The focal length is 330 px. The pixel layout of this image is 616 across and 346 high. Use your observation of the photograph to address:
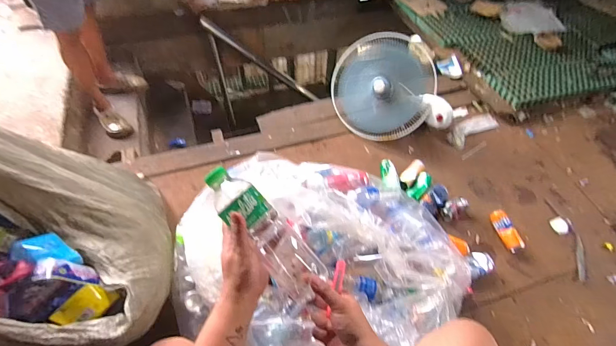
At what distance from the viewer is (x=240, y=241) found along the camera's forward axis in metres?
0.415

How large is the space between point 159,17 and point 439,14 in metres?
1.690

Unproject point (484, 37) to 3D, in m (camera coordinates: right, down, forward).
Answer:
(0.994, -0.764, 1.849)

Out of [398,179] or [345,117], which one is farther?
[345,117]

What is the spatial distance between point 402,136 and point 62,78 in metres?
1.620

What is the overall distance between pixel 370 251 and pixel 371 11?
5.946ft

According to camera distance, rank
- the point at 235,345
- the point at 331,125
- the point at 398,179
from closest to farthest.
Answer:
1. the point at 235,345
2. the point at 398,179
3. the point at 331,125

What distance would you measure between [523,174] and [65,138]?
2010mm

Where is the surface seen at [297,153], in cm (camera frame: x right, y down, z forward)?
(-4.4, -8.3, 139.8)

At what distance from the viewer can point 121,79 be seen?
1.810 metres

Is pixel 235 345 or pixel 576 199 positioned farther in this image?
pixel 576 199

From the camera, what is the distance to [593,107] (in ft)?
5.143

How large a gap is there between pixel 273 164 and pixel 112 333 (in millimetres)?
667

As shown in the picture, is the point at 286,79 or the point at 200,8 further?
the point at 286,79

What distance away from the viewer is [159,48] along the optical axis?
6.972 ft

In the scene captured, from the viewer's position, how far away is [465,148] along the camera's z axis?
1421 mm

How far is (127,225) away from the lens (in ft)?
2.255

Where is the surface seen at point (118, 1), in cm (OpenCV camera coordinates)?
(-104.3, -94.4, 180.9)

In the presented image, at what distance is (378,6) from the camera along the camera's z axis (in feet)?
7.144

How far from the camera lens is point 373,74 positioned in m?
1.400

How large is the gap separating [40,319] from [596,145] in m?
2.023

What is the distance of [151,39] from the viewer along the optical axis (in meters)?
2.062

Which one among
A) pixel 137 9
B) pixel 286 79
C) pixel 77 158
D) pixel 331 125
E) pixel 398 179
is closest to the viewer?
pixel 77 158
